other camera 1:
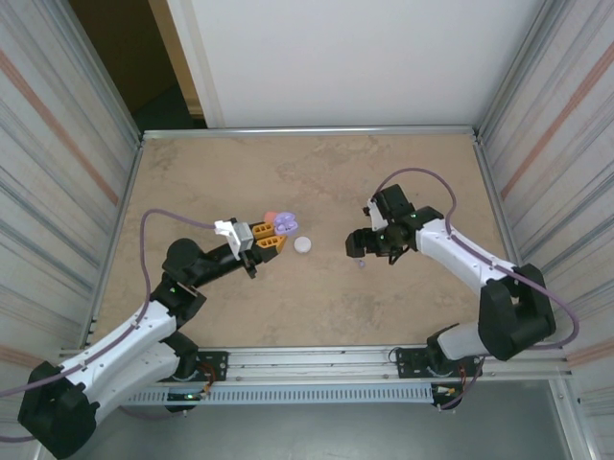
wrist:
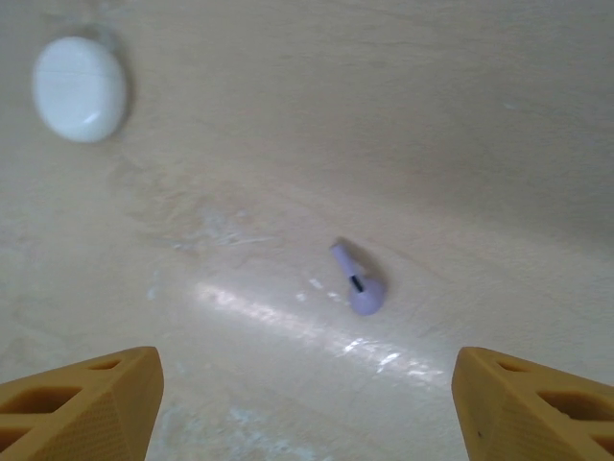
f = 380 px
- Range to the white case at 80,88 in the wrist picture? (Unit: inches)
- roughly 7.0 inches
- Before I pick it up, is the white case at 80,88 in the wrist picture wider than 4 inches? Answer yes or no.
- no
